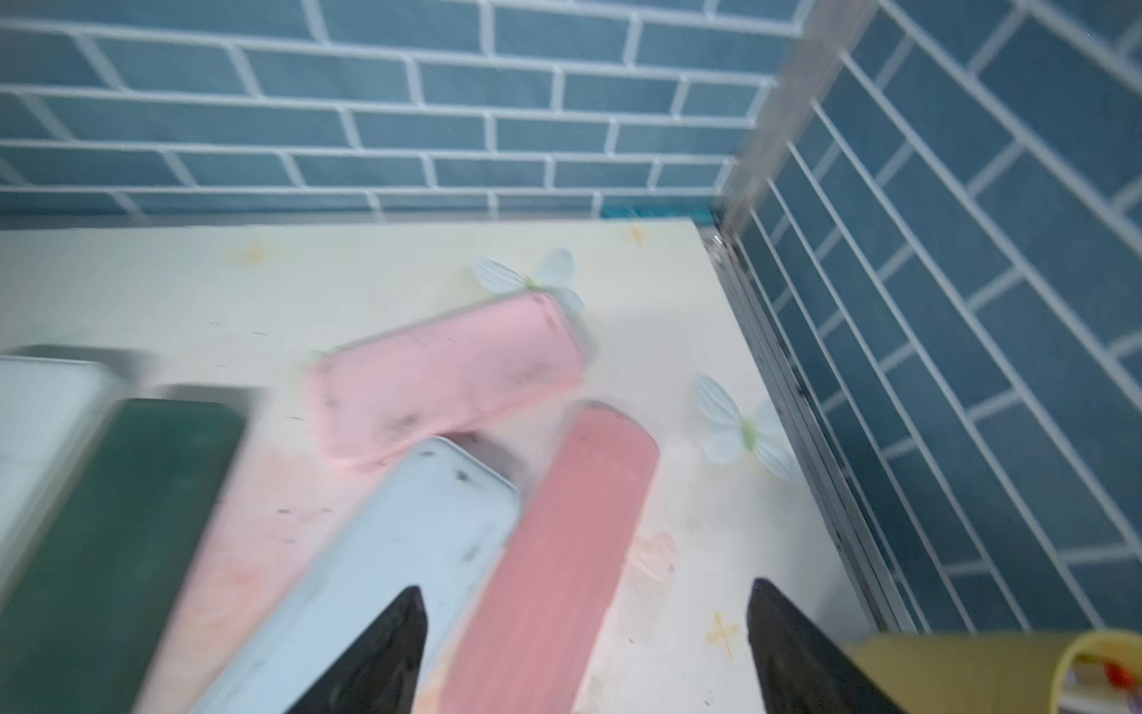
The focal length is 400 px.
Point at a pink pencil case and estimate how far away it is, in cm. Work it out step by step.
Pixel: (434, 378)
Edge pixels: (313, 423), (570, 327)
Span in the image = sqrt((570 - 313)**2 + (423 - 327)**2) = 274 px
True span ~ 20.8 cm
Depth = focal length * true span / span in the image = 400 * 20.8 / 274 = 30.4 cm
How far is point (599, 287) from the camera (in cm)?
42.7
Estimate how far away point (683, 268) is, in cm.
45.8
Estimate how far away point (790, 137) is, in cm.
41.3
